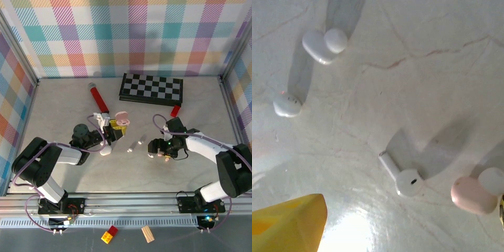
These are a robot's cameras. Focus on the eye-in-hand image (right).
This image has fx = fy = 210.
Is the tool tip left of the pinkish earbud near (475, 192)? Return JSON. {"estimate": true}
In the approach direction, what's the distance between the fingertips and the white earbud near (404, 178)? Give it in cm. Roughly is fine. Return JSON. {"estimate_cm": 2}
